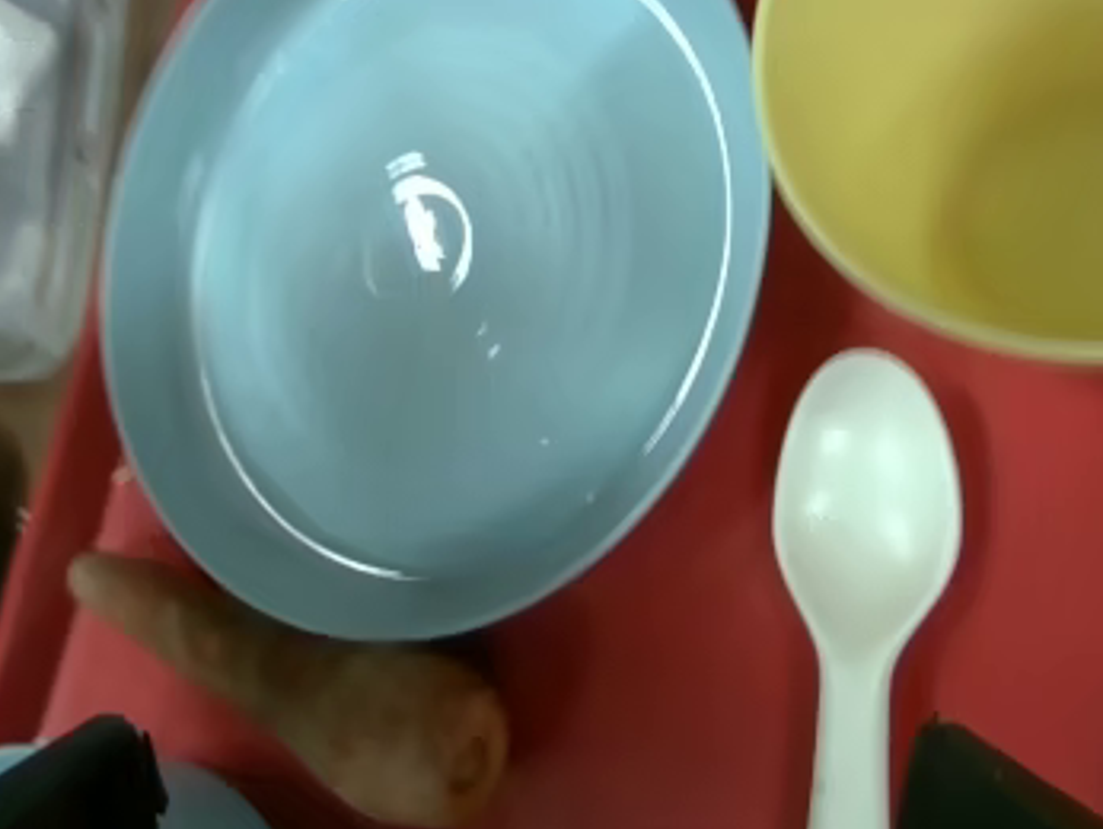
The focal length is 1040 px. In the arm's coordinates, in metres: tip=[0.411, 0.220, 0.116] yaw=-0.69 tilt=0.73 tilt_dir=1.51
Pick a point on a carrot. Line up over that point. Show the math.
Carrot: pixel (314, 680)
Spot straight below the gripper: (803, 654)
Gap right in the picture ≈ -0.100 m
Gap up in the picture ≈ -0.010 m
Picture right, in the arm's axes = (cos(yaw), sin(yaw)) = (cos(-0.69), sin(-0.69)) = (0.771, -0.637)
Picture up, in the arm's axes = (-sin(yaw), cos(yaw)) = (0.637, 0.771)
Move = gap right · picture right + gap up · picture up = -0.100 · (0.771, -0.637) + (-0.010) · (0.637, 0.771) = (-0.083, 0.056) m
Goal = tip + move = (0.411, 0.220) + (-0.083, 0.056) = (0.328, 0.276) m
Distance to move = √((-0.083)² + 0.056²) = 0.100 m
Lined up before the move (within 0.02 m)? 0.100 ≥ 0.02, so no
